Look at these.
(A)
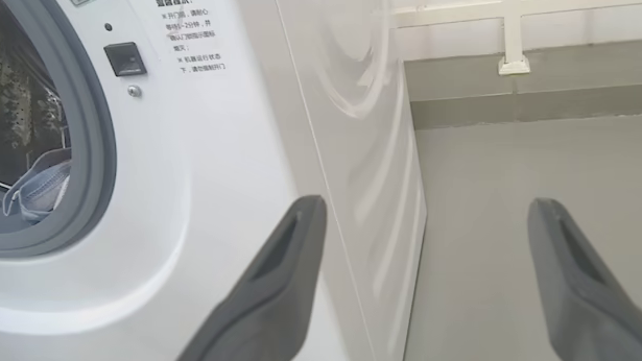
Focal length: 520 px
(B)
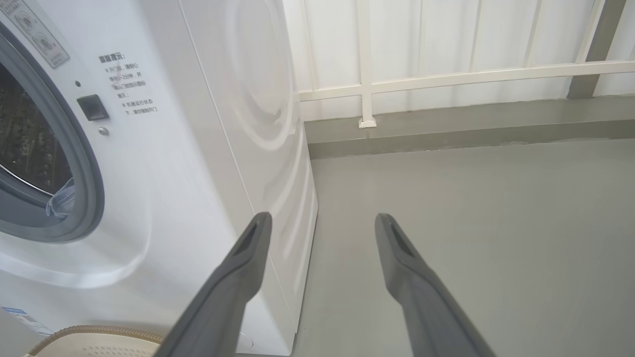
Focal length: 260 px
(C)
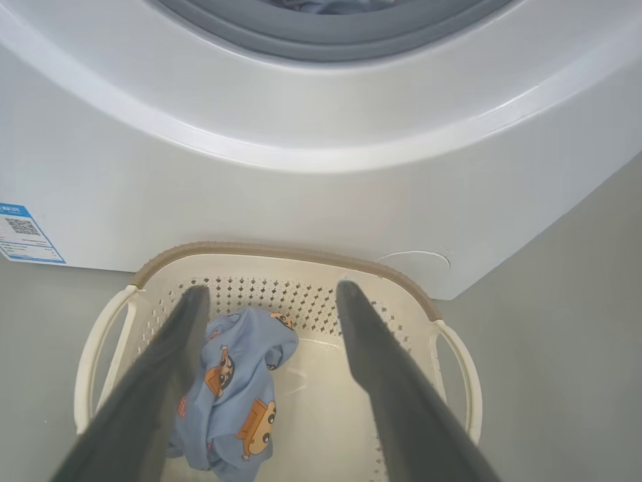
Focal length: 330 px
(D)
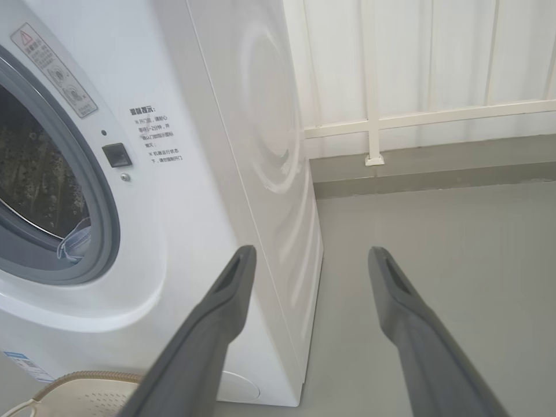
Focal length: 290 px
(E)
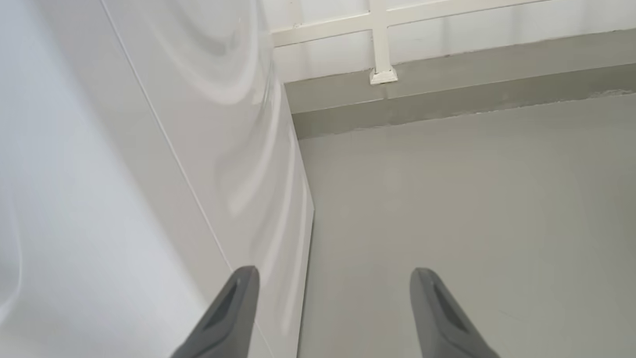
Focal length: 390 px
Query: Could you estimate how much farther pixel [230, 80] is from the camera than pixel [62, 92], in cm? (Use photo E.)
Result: 18.9
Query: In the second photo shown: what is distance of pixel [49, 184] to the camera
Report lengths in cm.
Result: 41.8
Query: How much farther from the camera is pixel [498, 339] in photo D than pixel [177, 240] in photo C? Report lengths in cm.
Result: 13.0
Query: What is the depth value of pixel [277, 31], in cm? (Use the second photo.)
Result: 45.2
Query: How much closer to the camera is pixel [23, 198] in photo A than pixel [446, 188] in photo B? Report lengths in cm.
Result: 28.2
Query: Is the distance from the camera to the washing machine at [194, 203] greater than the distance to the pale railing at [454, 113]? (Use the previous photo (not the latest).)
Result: No
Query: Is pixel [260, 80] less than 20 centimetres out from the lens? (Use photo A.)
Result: No
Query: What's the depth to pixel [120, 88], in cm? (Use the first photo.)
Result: 35.7
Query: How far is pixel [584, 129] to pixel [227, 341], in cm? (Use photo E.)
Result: 88.6
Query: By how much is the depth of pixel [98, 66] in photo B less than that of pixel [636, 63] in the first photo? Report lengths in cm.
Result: 75.9
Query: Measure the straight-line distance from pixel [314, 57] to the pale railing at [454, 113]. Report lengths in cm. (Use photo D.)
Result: 48.5
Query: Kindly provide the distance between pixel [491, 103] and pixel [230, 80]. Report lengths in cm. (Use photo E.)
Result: 70.4
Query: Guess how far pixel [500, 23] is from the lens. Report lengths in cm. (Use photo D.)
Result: 73.0
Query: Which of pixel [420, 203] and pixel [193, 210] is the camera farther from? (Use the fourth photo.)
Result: pixel [420, 203]
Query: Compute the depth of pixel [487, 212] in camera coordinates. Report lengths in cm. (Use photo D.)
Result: 74.5
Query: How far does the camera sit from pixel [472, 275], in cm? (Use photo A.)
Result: 71.3
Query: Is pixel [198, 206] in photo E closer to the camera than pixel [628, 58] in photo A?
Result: Yes
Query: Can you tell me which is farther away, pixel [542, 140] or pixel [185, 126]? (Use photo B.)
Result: pixel [542, 140]
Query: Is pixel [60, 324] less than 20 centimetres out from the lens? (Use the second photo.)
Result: No
